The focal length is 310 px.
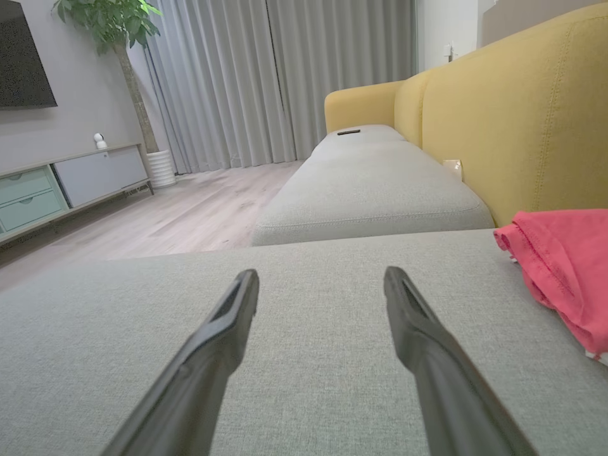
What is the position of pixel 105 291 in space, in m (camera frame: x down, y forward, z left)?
(0.087, 0.424, 0.270)

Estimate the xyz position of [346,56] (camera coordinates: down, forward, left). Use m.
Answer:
(-1.847, 3.469, -0.455)

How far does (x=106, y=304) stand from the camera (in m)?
0.385

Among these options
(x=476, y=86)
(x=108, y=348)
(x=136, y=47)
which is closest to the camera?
(x=108, y=348)

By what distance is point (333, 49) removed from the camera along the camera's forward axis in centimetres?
346.7

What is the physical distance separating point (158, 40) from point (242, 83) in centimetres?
104.7

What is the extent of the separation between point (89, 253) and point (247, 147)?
2.553 meters

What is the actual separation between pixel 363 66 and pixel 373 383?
3.807 meters

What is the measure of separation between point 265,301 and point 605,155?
60.2cm

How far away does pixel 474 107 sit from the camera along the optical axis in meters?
0.803

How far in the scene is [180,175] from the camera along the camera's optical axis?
410.6 centimetres

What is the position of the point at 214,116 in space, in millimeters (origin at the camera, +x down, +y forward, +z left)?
(-1340, 3928, 1083)

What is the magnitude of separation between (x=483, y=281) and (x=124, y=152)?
316.1 cm

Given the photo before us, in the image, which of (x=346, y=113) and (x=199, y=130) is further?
(x=199, y=130)

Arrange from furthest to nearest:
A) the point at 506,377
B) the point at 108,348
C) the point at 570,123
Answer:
the point at 570,123, the point at 108,348, the point at 506,377

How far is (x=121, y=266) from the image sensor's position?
51.8 cm

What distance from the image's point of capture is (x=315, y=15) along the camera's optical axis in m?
3.382

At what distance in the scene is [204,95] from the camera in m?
3.853

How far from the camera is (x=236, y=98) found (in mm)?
3805

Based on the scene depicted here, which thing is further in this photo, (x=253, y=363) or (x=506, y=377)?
(x=253, y=363)

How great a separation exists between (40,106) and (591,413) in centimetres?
319.5

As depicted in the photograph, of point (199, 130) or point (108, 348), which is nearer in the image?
point (108, 348)

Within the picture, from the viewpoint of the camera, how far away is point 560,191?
1.742 feet
